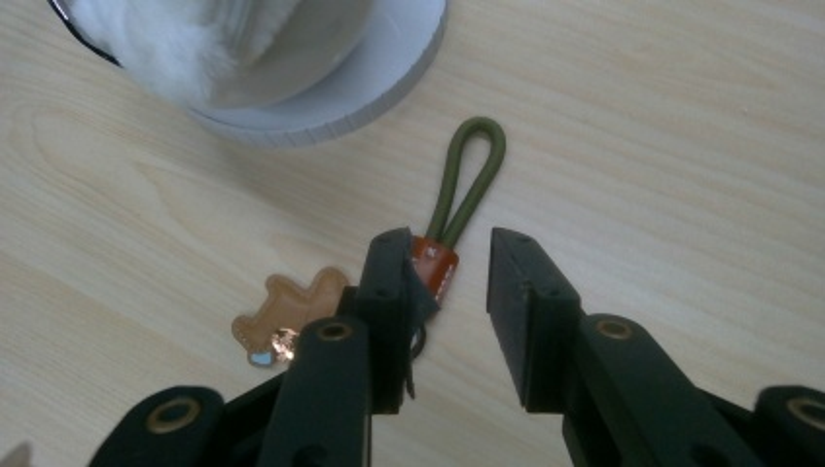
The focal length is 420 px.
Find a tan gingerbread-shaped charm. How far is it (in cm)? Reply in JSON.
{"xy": [296, 306], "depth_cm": 20.1}
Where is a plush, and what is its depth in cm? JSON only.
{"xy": [183, 43], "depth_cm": 10.6}
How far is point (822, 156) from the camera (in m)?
0.20
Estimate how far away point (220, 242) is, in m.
0.21
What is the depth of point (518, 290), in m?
0.08
